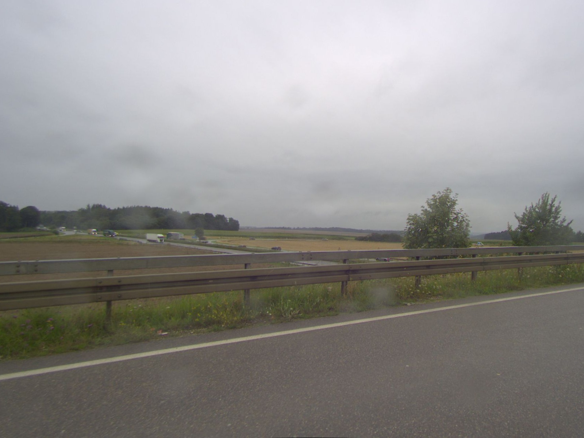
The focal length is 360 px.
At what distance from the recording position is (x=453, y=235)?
1440cm

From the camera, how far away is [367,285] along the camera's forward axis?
725 cm

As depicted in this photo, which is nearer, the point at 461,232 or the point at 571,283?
the point at 571,283

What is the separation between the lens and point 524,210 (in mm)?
27293

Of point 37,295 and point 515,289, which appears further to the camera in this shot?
point 37,295

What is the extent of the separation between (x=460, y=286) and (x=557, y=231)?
2118cm

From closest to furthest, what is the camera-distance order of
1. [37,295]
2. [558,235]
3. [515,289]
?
[515,289]
[558,235]
[37,295]

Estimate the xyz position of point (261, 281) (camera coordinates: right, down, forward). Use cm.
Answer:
(-47, 96, 572)

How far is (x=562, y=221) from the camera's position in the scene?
25148 mm

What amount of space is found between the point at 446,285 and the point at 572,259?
5756mm

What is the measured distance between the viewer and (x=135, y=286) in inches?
2070

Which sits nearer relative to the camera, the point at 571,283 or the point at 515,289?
the point at 515,289

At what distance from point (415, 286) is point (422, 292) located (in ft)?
0.62

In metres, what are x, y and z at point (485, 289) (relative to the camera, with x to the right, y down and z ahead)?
(4.34, 1.52, 7.76)

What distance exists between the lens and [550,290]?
300 inches

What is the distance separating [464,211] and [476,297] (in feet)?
32.8

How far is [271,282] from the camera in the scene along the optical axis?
5.87 metres

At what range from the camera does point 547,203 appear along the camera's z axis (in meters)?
25.9

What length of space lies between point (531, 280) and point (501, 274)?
728mm

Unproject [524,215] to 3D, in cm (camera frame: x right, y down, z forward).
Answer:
(1804, -26, 2673)

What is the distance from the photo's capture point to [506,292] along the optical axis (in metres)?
7.47

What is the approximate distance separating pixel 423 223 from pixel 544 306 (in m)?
9.36

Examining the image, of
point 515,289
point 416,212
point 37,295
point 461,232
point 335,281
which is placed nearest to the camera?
point 335,281
